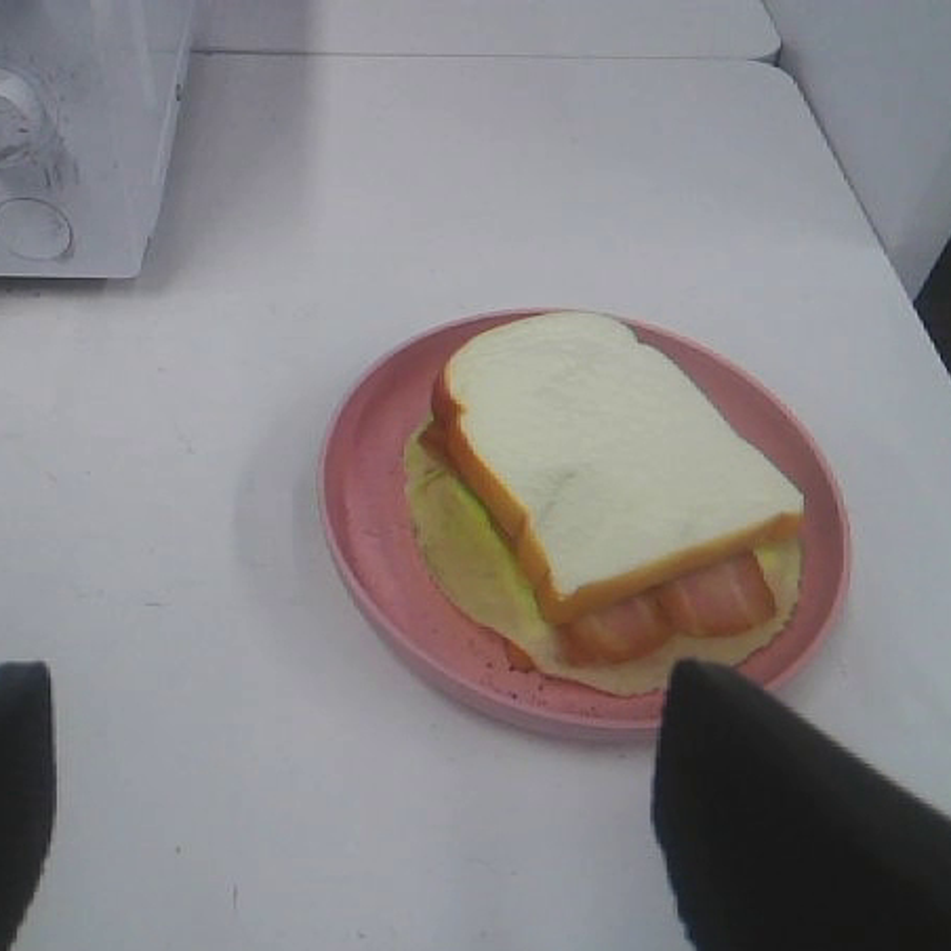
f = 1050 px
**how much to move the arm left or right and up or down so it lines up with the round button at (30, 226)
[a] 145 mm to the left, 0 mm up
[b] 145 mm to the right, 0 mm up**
[a]

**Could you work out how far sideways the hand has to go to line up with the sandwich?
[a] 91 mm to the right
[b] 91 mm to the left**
[a]

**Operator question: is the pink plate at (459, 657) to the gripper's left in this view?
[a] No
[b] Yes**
[a]

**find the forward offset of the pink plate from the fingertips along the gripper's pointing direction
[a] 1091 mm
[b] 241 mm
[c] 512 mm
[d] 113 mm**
[b]

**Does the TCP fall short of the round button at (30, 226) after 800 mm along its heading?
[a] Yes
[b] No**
[b]

